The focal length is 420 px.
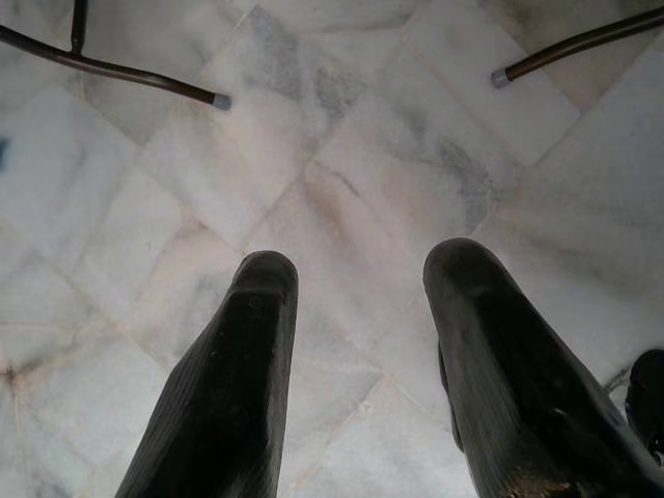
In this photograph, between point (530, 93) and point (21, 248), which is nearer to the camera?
point (530, 93)

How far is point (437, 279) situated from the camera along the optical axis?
9.7 cm

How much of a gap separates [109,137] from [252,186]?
315 mm

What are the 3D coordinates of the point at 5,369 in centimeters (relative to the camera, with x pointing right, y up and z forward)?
(-62.8, -22.6, 79.8)

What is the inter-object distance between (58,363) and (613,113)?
3.324ft

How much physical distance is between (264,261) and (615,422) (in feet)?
0.231

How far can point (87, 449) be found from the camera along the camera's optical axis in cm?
75.2

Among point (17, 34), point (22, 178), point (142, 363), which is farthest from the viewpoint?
point (22, 178)

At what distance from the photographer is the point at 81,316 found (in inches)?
30.27

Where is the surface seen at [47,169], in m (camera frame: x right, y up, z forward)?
(-0.566, 0.159, 0.821)

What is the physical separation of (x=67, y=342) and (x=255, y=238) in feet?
1.355

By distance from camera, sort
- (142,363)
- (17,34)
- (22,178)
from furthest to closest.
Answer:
(22,178) → (142,363) → (17,34)

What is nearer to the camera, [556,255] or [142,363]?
[556,255]

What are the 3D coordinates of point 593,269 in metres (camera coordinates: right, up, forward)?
(0.371, -0.027, 0.606)

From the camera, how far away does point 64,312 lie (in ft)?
2.552

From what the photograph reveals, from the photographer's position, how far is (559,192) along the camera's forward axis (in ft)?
2.027

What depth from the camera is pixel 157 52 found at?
2.545 feet

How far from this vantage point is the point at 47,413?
77.3 cm

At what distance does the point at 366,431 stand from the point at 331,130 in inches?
18.78

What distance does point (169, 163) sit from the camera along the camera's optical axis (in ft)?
2.445

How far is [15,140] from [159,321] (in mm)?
500

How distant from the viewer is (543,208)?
62.1cm
